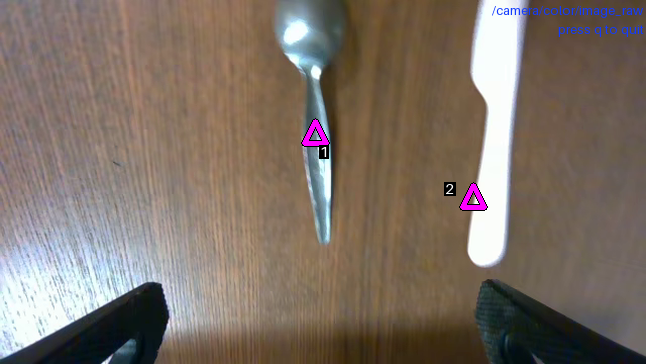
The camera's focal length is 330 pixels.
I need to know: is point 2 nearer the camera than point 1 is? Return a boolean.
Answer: false
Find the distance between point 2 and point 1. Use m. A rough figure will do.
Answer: 0.10 m
